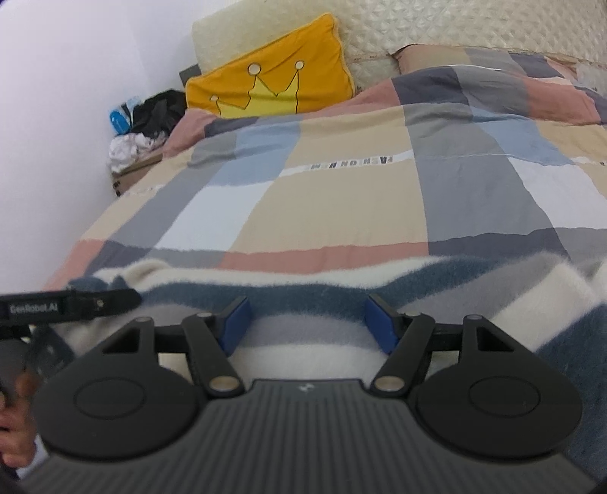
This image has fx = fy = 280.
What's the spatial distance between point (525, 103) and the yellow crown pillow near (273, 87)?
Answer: They're about 73.2cm apart.
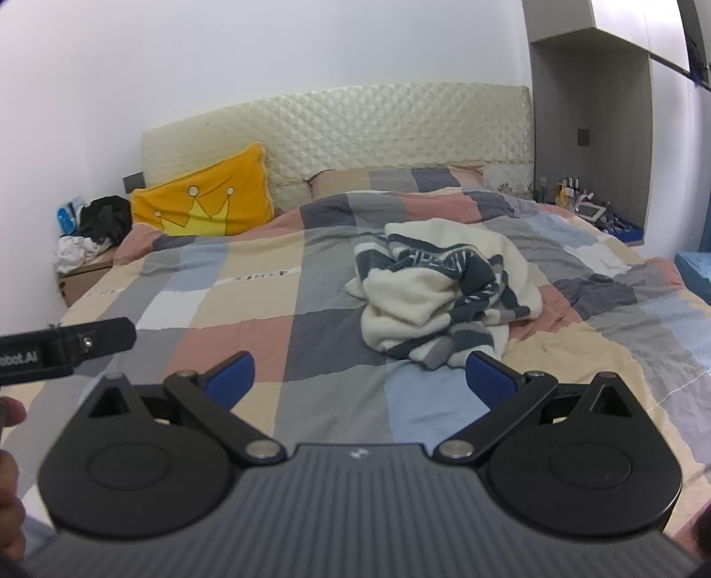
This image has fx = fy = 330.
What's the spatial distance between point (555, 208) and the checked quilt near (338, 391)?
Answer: They're about 108.8cm apart.
